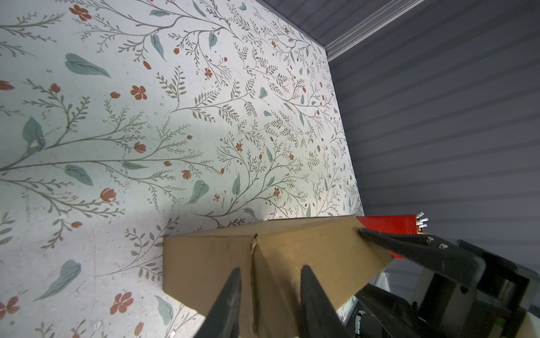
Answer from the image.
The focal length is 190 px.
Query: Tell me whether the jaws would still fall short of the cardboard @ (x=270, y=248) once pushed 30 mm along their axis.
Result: No.
